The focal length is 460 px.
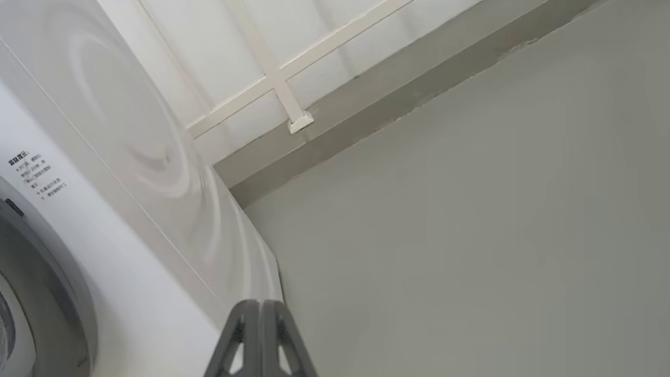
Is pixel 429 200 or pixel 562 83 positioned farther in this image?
pixel 562 83

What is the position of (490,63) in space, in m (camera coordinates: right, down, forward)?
(0.358, -0.292, 1.215)

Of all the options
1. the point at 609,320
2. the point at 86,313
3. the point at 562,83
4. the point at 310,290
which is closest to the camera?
the point at 86,313

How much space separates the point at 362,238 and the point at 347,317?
0.193 meters

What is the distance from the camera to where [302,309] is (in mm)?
793

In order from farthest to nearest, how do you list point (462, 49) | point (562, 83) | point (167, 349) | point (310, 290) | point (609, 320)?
point (462, 49), point (562, 83), point (310, 290), point (609, 320), point (167, 349)

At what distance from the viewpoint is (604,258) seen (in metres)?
0.623

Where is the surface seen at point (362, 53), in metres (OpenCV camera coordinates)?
(0.068, -0.363, 1.332)

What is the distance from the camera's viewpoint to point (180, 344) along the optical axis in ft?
1.579

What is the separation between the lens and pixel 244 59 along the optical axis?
1213 millimetres

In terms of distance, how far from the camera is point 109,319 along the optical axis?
1.470ft

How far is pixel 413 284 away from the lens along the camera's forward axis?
28.66 inches

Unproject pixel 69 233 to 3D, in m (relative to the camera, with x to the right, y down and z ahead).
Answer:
(-0.249, 0.041, 0.399)

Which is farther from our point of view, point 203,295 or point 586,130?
point 586,130

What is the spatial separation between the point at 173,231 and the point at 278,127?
861mm

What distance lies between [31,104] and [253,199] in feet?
2.929

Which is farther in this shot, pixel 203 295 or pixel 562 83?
pixel 562 83

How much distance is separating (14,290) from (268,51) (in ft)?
3.061

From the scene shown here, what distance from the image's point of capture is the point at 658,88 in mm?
848

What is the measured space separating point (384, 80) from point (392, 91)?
0.092 meters

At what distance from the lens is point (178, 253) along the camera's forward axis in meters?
0.479

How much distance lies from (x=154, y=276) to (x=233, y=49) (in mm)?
880

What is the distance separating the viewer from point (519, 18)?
1.183m
